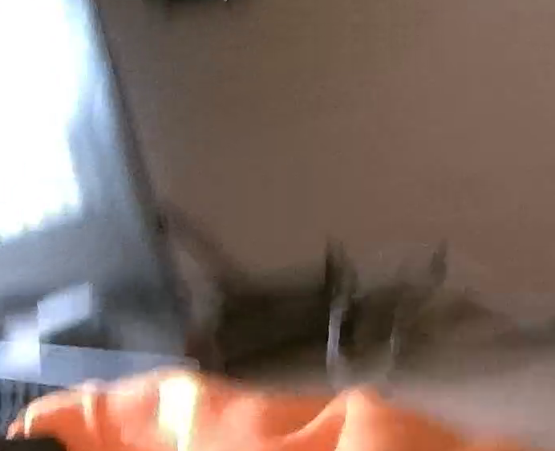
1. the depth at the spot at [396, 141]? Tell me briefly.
The spot at [396, 141] lies at roughly 39.8 centimetres from the camera.
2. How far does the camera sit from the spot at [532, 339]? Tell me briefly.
The distance from the camera to the spot at [532, 339] is 40.0 centimetres.
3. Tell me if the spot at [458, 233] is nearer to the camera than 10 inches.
no
